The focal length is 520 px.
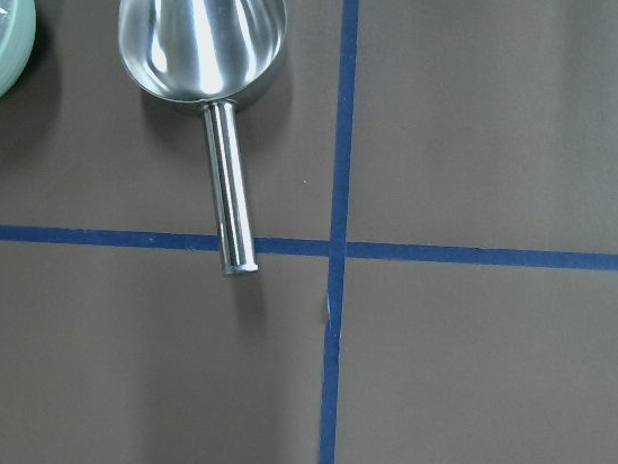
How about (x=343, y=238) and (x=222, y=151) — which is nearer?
(x=222, y=151)

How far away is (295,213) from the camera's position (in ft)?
1.071

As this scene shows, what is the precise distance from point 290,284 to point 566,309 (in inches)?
6.64

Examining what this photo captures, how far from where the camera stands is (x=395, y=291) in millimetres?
321

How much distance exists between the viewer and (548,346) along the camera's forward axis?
31.3cm

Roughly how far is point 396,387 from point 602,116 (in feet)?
0.685

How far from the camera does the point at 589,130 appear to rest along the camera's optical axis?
319 mm

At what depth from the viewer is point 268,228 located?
0.327 meters

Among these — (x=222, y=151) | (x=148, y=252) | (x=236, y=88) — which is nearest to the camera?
(x=222, y=151)

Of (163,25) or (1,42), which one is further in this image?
(163,25)

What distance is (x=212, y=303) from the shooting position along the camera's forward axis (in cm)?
32.7

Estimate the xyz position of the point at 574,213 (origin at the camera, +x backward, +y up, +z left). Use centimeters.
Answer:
(-31.7, 1.1, -16.2)

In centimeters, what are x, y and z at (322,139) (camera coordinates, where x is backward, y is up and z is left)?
(-32.8, 5.8, -0.8)

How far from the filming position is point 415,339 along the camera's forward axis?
1.044 ft

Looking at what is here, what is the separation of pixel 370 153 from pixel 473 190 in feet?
0.220

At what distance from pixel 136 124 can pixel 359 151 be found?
0.144 metres

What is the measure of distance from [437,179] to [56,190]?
0.242m

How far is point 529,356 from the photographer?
31.4 centimetres

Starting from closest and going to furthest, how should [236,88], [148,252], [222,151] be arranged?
1. [222,151]
2. [236,88]
3. [148,252]

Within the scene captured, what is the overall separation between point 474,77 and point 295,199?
135mm

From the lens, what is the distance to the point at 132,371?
32.7 centimetres

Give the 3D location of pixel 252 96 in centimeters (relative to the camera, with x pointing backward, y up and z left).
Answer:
(-29.8, 7.7, 3.2)
